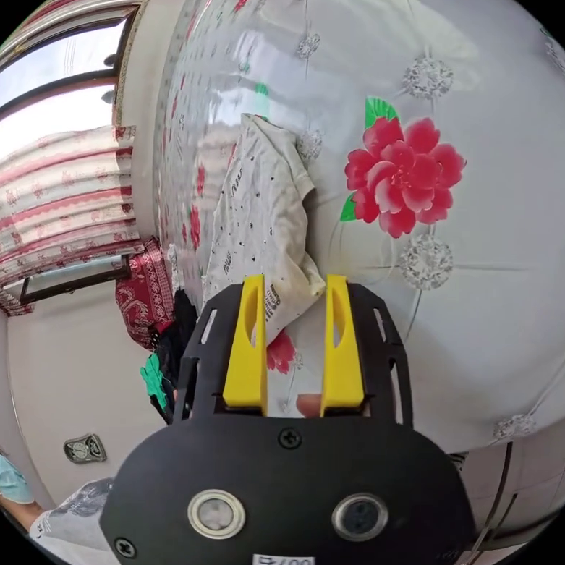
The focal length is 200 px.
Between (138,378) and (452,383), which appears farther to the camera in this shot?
(138,378)

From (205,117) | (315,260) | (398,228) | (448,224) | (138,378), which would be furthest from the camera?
(138,378)

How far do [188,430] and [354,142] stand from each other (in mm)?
203

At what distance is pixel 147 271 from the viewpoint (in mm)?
2122

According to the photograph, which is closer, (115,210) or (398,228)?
(398,228)

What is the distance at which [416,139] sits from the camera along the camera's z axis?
0.099 meters

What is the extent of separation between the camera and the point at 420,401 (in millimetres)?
132

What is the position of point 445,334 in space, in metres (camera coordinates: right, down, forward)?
(0.115, 0.037, 0.113)

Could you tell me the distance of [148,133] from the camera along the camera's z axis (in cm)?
130.6

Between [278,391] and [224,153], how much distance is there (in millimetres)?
469

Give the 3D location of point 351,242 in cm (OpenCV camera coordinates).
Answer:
(6.0, -3.5, 16.9)

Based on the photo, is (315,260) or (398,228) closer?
(398,228)

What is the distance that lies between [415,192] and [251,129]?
209 millimetres

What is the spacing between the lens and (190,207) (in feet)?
2.094

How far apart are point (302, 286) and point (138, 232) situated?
8.720 ft

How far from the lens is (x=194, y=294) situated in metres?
0.841

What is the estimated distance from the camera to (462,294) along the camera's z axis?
3.95 inches

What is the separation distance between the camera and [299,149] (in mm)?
189

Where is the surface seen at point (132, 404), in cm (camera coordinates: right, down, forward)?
(-181.9, 148.2, 179.8)

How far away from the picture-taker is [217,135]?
361 mm

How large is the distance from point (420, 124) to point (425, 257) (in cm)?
9.3

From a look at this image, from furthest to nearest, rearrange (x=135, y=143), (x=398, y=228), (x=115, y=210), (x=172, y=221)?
(x=115, y=210) > (x=135, y=143) > (x=172, y=221) > (x=398, y=228)

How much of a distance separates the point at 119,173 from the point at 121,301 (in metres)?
1.368
